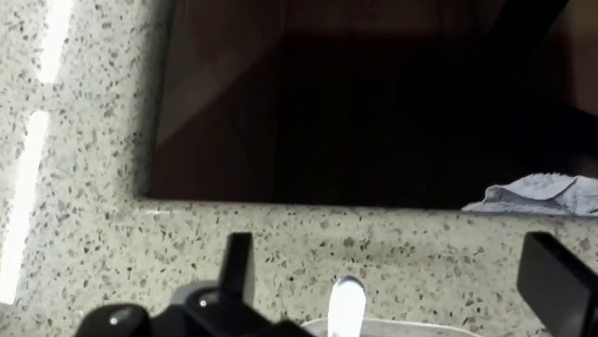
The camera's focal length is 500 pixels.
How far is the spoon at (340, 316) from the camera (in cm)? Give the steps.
Physical size ~ 1.4 cm
Endpoints: (328, 314), (362, 320)
Apparent size = sqrt((362 - 328)**2 + (320 - 314)**2) = 35 px
Depth = focal length * physical size / apparent size = 500 * 1.4 / 35 = 20.0 cm
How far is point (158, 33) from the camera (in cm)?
32.1
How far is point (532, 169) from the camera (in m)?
1.062
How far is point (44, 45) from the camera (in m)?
0.318
